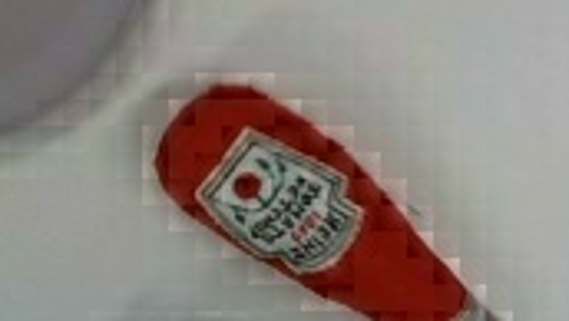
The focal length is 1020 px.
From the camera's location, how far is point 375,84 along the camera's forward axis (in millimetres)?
530

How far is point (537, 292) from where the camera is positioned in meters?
0.513

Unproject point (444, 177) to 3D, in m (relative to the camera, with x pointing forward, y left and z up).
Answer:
(0.522, -0.082, -0.009)

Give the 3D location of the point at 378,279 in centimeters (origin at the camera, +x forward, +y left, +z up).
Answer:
(48.3, -4.5, -5.7)

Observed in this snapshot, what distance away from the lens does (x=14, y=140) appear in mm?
518

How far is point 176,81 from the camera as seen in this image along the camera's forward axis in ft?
1.725

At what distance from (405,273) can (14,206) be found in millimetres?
199

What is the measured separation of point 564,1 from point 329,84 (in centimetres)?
13.0

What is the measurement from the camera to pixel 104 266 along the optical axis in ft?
1.697

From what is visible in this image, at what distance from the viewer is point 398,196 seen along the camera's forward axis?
1.706ft

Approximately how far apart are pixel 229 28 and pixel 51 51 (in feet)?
0.300

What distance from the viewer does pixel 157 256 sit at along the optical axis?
0.519 meters

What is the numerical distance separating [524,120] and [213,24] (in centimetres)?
16.8

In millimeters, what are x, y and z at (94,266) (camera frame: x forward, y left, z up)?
(516, 97, -54)

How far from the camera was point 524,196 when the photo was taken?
52.2cm

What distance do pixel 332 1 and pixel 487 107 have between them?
0.098 metres

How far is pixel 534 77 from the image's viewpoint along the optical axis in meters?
0.531

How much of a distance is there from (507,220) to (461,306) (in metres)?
0.057
